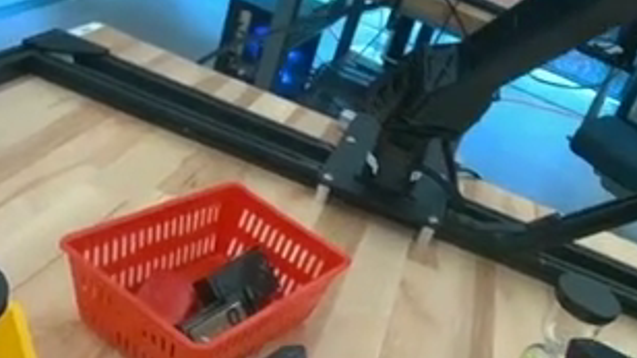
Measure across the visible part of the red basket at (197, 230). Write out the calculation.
True size ≈ 15.1 cm
Edge pixels: (99, 334), (284, 215)
Apparent size = sqrt((284 - 99)^2 + (334 - 215)^2) = 220 px
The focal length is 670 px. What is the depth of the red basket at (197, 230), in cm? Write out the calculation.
Distance from the camera = focal length * true size / apparent size = 670 * 15.1 / 220 = 46.0 cm
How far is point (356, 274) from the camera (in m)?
0.558
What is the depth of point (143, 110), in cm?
64.2
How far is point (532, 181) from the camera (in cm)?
279.2
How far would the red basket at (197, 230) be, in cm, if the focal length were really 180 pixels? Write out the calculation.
Distance from the camera = focal length * true size / apparent size = 180 * 15.1 / 220 = 12.4 cm
